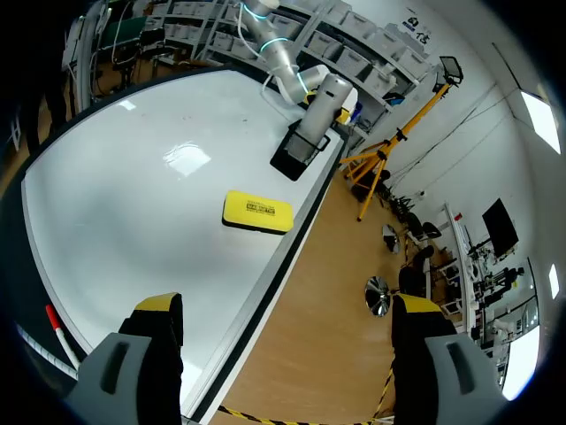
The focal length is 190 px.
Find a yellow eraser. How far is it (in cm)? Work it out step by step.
Pixel: (248, 212)
Opposite edges: (223, 207), (291, 219)
Size in pixels = √((291 − 223)² + (219 − 207)²) = 69 px
Actual size ≈ 10.8 cm
Depth = focal length × actual size / size in pixels = 190 × 10.8 / 69 = 29.7 cm
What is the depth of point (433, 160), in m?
1.856
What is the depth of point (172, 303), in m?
0.080
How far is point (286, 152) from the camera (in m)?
0.376
